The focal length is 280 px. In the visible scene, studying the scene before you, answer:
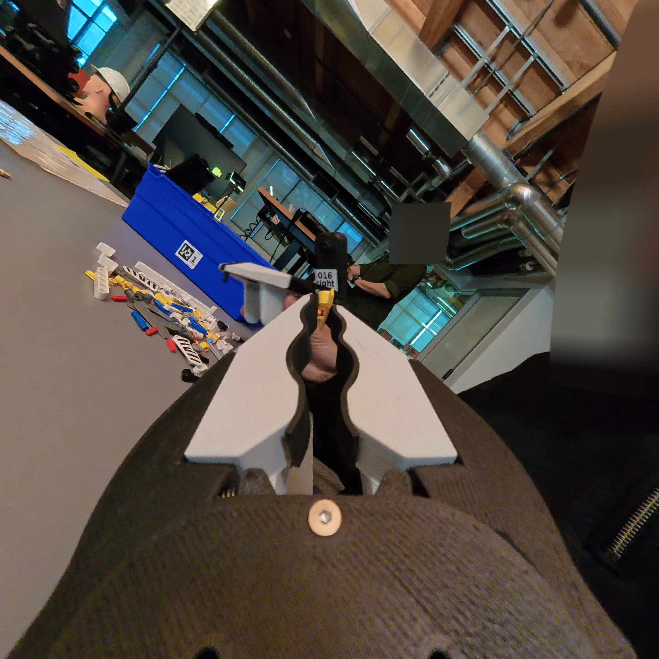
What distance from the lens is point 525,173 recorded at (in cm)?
278.2

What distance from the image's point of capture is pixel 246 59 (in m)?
4.261

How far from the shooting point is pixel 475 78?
2.684 m

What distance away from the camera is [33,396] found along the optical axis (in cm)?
12.8

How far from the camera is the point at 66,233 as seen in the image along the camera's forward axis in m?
0.282

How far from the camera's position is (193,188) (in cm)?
227.5

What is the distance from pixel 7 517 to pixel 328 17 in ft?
11.250

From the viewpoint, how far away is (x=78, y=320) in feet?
0.626

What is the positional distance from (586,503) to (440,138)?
304.4 centimetres

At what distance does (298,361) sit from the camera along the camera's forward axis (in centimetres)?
9.8

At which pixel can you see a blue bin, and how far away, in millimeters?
(167,221), 454 millimeters

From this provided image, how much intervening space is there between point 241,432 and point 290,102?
5.711 meters

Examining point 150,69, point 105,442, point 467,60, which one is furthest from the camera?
point 467,60

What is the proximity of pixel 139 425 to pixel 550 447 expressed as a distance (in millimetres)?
310

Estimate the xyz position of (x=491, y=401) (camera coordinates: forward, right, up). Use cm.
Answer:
(32.1, 18.9, -8.3)

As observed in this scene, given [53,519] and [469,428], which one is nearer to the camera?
[469,428]

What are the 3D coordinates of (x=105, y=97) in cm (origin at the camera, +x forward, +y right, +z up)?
(206.6, -167.1, 173.2)

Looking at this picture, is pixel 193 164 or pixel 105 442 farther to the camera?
pixel 193 164
